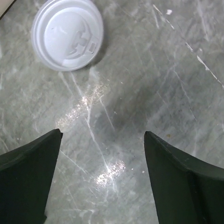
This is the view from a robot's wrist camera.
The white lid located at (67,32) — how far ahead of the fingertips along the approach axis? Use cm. Roughly 14.8 cm
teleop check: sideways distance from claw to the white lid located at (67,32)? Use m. Left by 0.049 m
